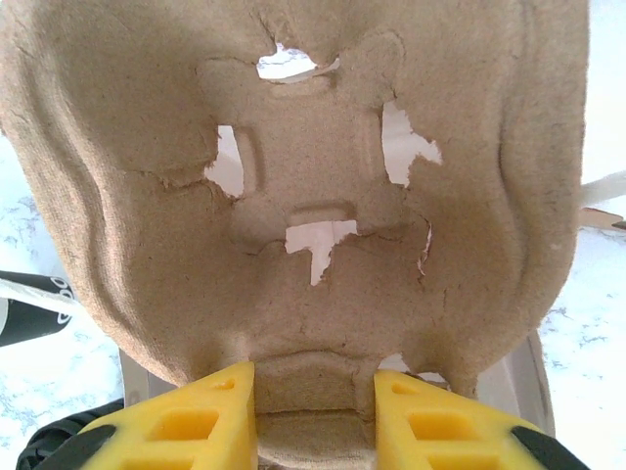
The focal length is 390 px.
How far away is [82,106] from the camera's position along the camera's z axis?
0.080m

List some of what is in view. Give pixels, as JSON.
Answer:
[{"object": "cardboard cup carrier", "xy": [313, 196]}]

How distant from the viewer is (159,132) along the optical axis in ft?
0.308

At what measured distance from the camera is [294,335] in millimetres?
92

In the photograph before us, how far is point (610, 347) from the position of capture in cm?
30.1

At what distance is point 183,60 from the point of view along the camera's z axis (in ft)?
0.312

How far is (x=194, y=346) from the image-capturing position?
0.314ft

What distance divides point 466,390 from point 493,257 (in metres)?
0.030

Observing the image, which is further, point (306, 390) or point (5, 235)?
point (5, 235)

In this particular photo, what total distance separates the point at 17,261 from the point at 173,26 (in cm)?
53.3

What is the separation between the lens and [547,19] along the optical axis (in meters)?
0.067

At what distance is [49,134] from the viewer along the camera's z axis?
0.257 ft

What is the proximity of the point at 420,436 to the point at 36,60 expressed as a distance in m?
0.102

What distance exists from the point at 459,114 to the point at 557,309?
0.981 ft

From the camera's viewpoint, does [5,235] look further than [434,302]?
Yes

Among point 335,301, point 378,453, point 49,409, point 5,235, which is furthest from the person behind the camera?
point 5,235

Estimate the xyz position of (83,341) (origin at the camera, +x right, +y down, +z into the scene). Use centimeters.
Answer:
(-26.6, 11.9, 44.3)

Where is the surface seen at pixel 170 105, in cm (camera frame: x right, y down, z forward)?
(-3.6, -3.3, 9.6)
